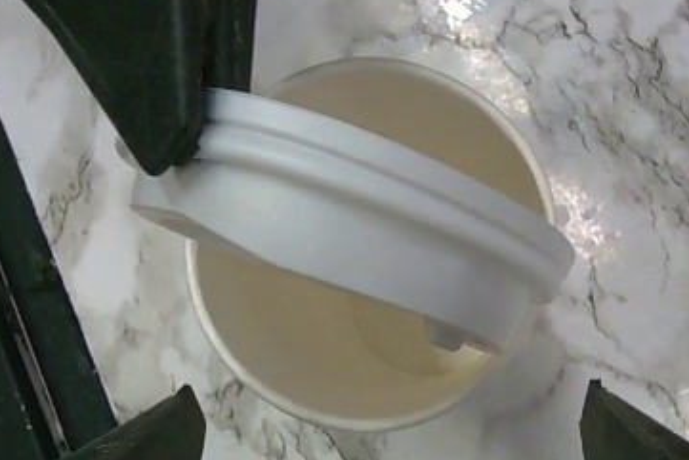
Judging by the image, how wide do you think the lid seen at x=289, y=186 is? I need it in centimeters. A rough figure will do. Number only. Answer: 2
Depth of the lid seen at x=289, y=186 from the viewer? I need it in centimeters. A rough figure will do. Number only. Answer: 11
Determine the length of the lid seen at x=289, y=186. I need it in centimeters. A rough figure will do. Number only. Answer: 6
